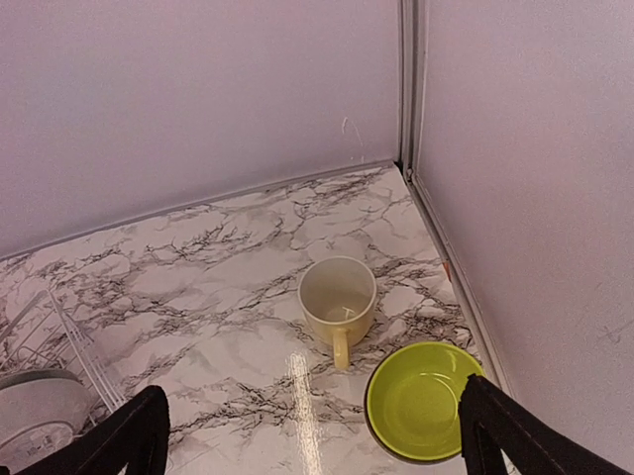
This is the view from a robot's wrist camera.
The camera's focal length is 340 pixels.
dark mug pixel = Dark mug not found.
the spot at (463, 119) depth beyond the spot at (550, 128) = 16.0 centimetres.
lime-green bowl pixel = (424, 398)
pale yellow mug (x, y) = (339, 298)
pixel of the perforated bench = Not visible.
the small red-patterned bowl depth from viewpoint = Can't see any small red-patterned bowl.
